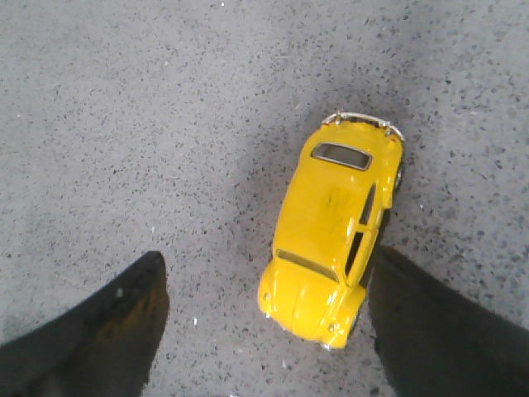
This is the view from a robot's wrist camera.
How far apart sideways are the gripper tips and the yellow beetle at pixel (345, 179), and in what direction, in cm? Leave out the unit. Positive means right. 3.6
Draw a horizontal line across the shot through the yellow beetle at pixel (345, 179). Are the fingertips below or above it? below
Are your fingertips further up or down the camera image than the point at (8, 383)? up
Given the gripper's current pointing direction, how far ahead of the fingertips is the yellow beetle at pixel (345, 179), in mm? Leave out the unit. 64
